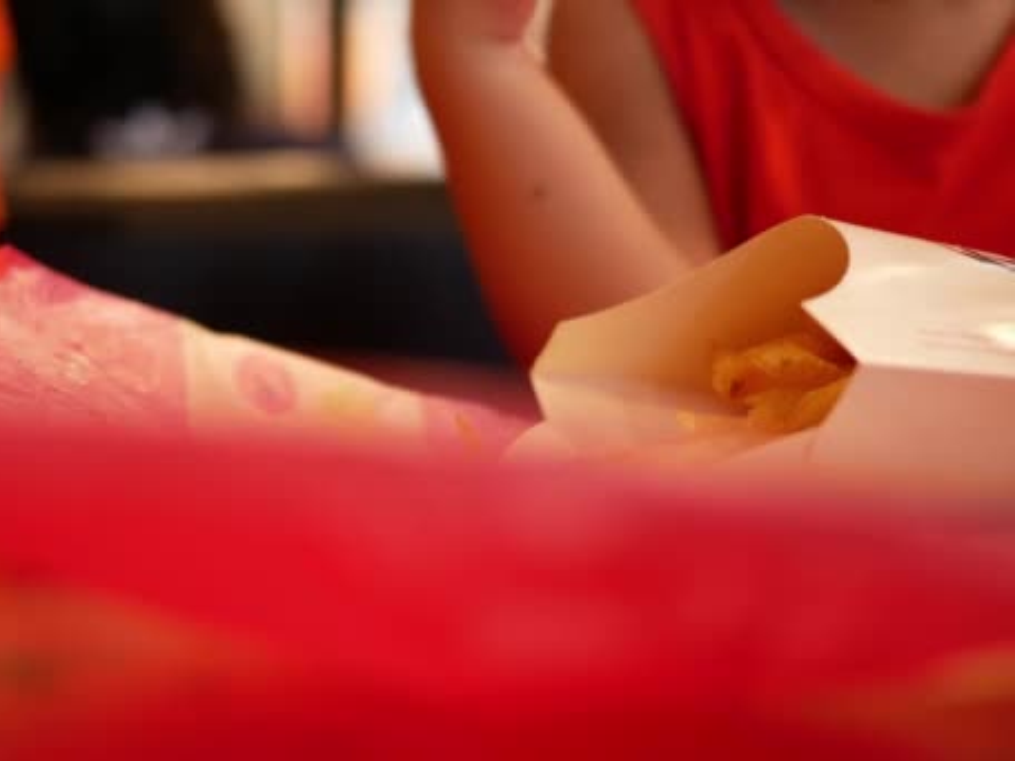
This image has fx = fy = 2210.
how far between the golden fried food near (784, 381) and the folded cardboard flap near (682, 343) Answer: 3.9 centimeters
Compute the real length of the folded cardboard flap near (682, 343). Answer: 9.1 centimeters
